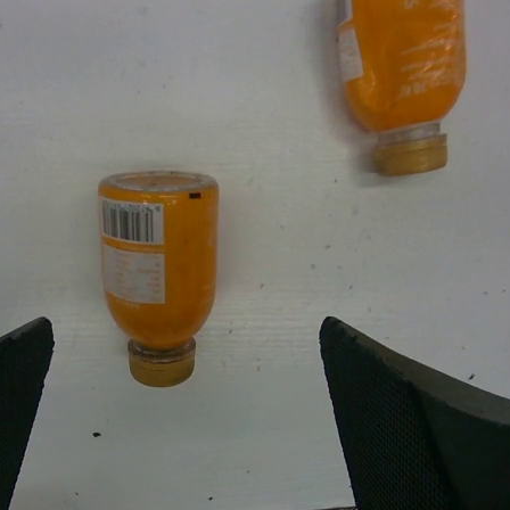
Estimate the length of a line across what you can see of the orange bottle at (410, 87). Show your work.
Physical size ≈ 6.1 cm
Opposite edges: (345, 87), (461, 87)
Size in the image = 461 − 345 = 116 px
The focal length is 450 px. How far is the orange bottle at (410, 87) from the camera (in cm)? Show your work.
Distance = focal length × physical size ÷ size in the image = 450 × 6.1 ÷ 116 = 23.7 cm
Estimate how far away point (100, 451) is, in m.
0.294
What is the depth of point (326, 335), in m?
0.143
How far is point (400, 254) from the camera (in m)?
0.294
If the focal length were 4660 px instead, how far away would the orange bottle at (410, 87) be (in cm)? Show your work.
Distance = focal length × physical size ÷ size in the image = 4660 × 6.1 ÷ 116 = 245.1 cm
